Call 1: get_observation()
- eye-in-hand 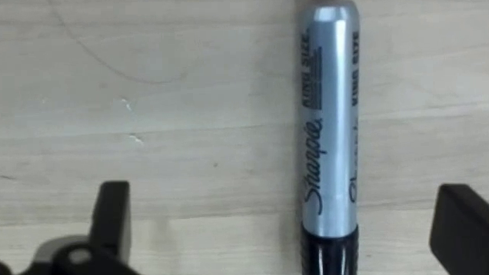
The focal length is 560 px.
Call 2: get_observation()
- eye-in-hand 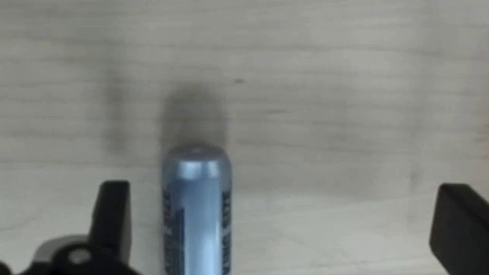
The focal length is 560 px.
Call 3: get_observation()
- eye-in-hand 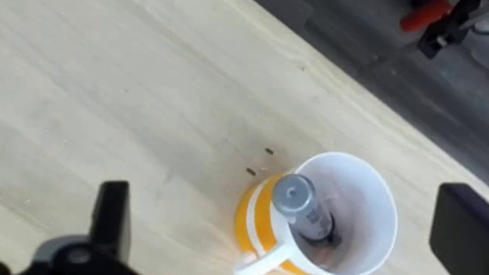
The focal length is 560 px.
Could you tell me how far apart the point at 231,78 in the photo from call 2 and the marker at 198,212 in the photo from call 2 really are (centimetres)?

4.1 cm

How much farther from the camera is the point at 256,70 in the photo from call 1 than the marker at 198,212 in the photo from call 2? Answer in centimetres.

6.3 cm

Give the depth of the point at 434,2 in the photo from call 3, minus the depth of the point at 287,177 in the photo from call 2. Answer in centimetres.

50.1 cm

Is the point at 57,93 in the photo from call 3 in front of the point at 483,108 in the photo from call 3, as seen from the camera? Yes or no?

yes

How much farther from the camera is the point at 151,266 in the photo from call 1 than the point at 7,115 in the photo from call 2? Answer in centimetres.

9.6 cm

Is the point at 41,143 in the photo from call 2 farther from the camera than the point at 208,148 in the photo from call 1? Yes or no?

no

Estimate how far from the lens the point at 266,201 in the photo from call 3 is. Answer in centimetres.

33.0 cm

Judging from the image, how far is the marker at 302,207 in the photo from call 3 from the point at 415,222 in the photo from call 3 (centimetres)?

16.5 cm

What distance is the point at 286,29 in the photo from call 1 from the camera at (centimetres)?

21.9 cm

